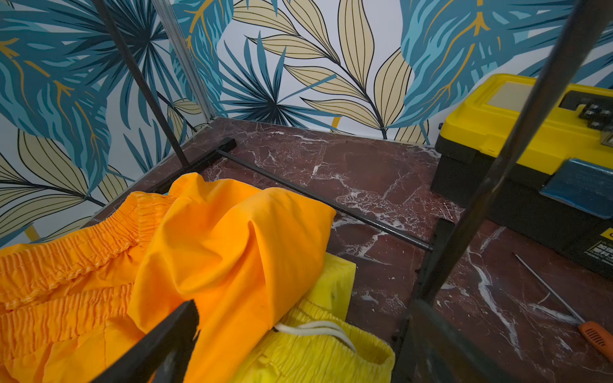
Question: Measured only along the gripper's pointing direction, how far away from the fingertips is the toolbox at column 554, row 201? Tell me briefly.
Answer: 7.8 inches in the pointing direction.

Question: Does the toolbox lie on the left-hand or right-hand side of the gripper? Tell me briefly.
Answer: Hmm, right.

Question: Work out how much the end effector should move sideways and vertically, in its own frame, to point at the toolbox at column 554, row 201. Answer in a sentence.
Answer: Move 13.7 inches right and 2.4 inches down.

